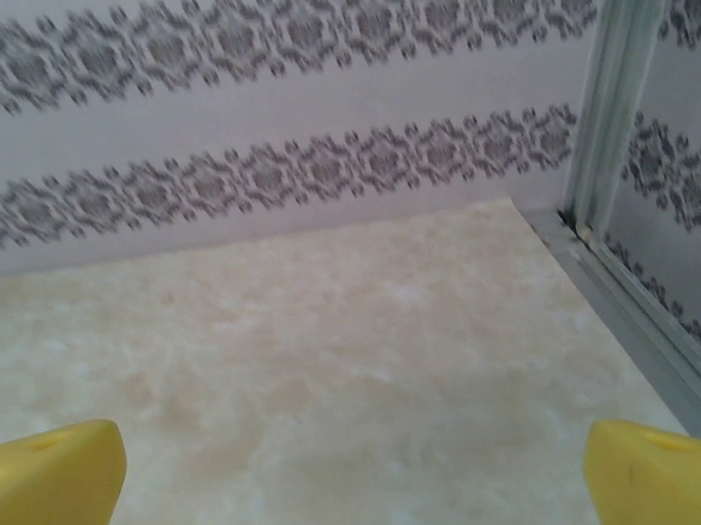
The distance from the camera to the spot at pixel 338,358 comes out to 374 millimeters.
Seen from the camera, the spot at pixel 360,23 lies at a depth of 378 millimeters.
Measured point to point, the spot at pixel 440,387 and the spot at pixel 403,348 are 46 millimeters apart.
